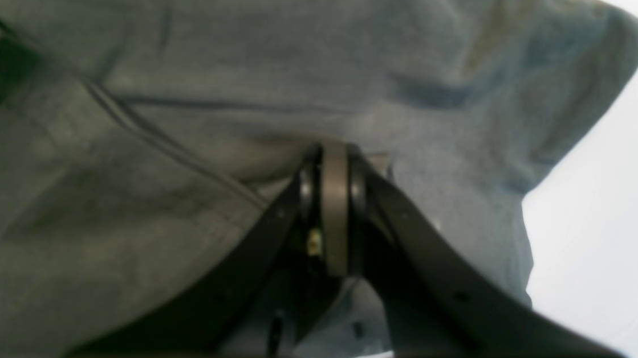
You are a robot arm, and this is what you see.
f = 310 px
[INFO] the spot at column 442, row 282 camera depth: 0.06 m.
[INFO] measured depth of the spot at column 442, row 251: 0.07 m.
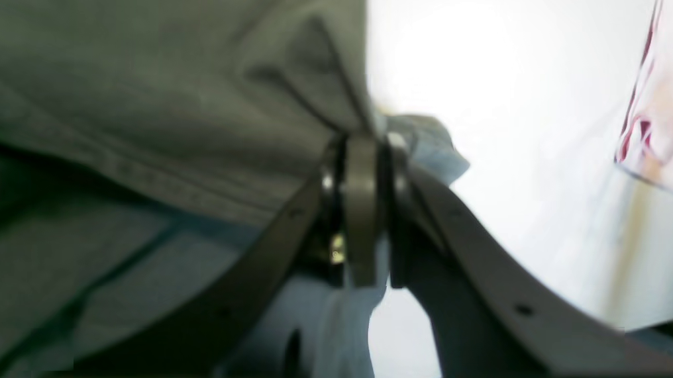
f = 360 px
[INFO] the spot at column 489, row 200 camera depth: 0.28 m.
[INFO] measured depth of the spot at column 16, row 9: 0.13 m.
